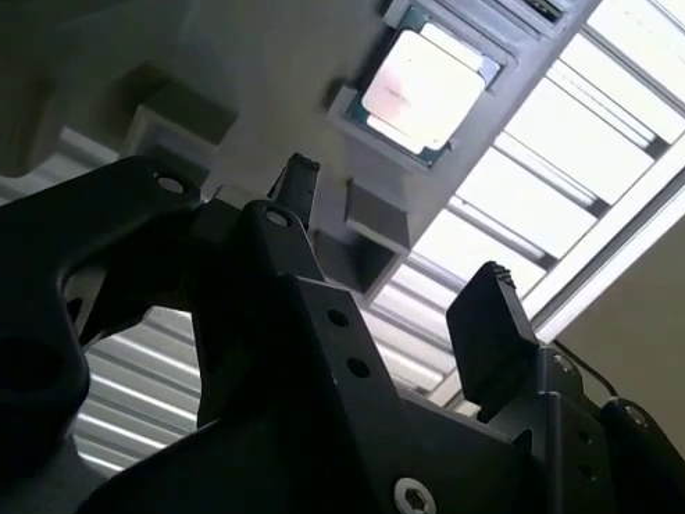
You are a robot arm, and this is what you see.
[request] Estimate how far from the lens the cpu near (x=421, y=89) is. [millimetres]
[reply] Depth: 229 millimetres.
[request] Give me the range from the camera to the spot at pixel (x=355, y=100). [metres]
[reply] Close to 0.237 metres.
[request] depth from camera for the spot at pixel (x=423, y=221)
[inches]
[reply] Depth: 11.0 inches.
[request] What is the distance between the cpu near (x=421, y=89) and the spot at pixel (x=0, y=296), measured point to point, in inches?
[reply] About 7.6 inches.
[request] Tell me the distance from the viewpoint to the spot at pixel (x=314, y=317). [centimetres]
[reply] Approximately 8.3 centimetres.
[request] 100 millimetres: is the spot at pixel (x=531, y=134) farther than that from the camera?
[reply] yes
